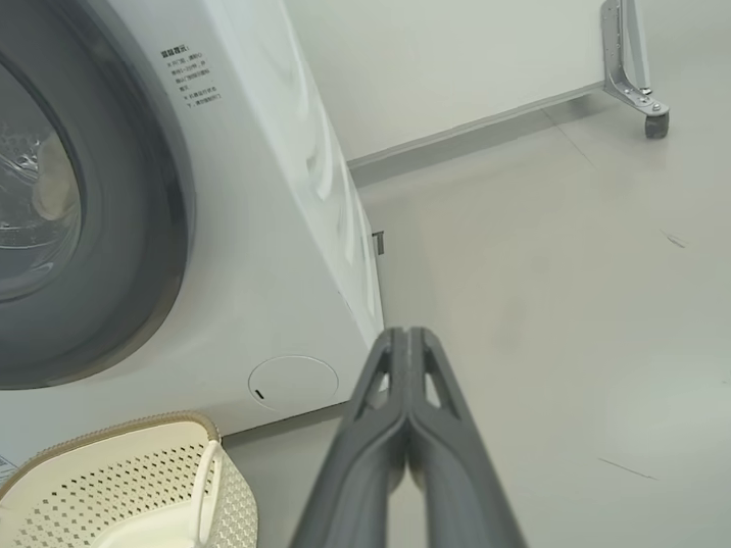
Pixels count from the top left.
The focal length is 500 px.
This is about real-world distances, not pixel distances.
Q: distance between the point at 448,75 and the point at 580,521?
About 0.871 metres
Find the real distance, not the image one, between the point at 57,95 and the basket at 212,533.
About 0.385 metres
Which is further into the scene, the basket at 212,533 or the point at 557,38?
The point at 557,38
